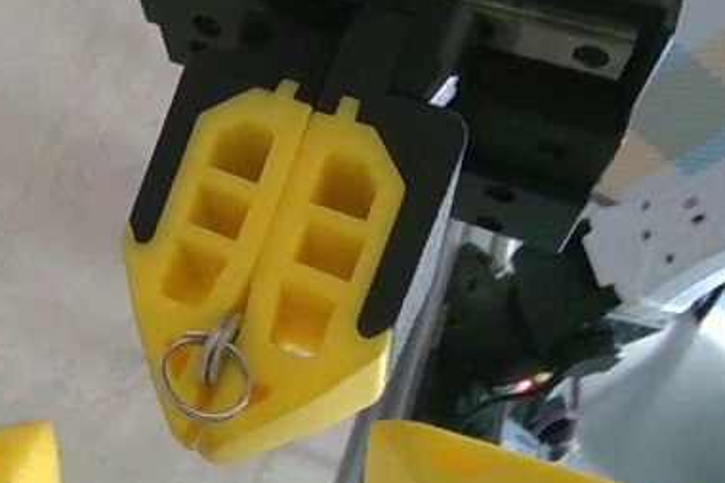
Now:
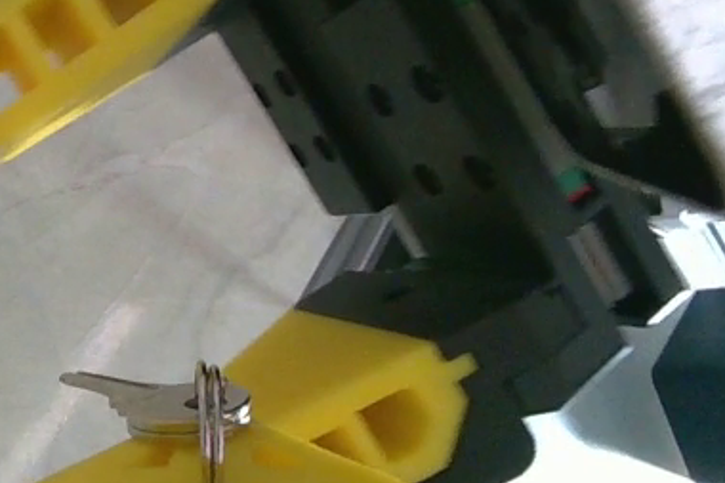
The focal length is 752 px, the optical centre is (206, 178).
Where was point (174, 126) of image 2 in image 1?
hidden
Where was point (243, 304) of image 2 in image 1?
[290, 472]
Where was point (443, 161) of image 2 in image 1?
moved
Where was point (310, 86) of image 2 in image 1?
moved
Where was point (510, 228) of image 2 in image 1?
moved
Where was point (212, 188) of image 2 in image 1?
hidden
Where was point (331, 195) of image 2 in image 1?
moved
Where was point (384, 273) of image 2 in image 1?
moved
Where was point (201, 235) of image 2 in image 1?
hidden
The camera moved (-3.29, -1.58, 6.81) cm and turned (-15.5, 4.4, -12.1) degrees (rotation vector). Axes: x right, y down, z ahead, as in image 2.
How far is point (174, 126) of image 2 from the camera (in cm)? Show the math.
Match in image 1: hidden, so can't triangulate
Estimated depth ≈ 40.8 cm
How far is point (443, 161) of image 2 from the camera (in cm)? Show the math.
Match in image 1: it moved, so can't triangulate
Estimated depth ≈ 12.6 cm
